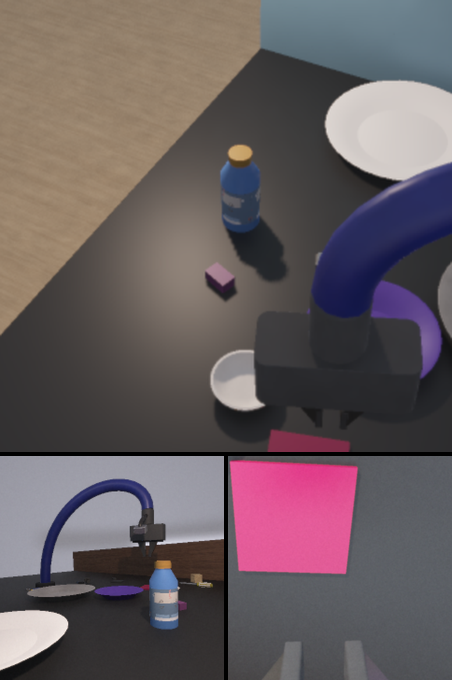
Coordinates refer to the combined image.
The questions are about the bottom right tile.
Relative to point x=298, y=472, how far back does point x=385, y=648 sit?
1) 10 centimetres
2) 16 centimetres
Answer: 1
Relative to the tile at pixel x=292, y=516, how far back does point x=426, y=603 sit?
1) 4 centimetres
2) 6 centimetres
Answer: 2
Relative to point x=402, y=464, how far back does point x=272, y=606 sit?
1) 2 centimetres
2) 6 centimetres
3) 3 centimetres
Answer: 2
Relative to point x=246, y=493, how far back does point x=356, y=585 sit?
1) 4 centimetres
2) 8 centimetres
3) 6 centimetres
4) 12 centimetres
Answer: 3
I want to know how far point x=272, y=606 is from the tile at pixel x=292, y=516.
1) 9 centimetres
2) 4 centimetres
3) 20 centimetres
Answer: 1
